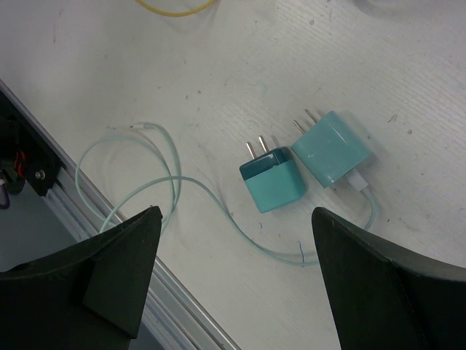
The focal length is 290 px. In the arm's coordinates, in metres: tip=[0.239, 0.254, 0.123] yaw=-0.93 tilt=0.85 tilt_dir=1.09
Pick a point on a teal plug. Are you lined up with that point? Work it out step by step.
Teal plug: pixel (272, 179)
Where the gripper would land, going straight down: (287, 188)
Gap right in the image: about -0.012 m
Gap up in the image: about 0.008 m
Image right, in the arm's axes = (cos(yaw), sin(yaw)) = (cos(-0.93), sin(-0.93)) = (0.598, -0.802)
Image up, in the arm's axes = (-sin(yaw), cos(yaw)) = (0.802, 0.598)
Move = gap right * image right + gap up * image up = -0.012 * (0.598, -0.802) + 0.008 * (0.802, 0.598) = (-0.001, 0.014) m
Target = tip + move = (0.239, 0.254) + (-0.001, 0.014) = (0.238, 0.268) m
Length of the move = sqrt((-0.001)^2 + 0.014^2) = 0.014 m
Lined up (within 0.02 m)? 0.014 < 0.02, so yes
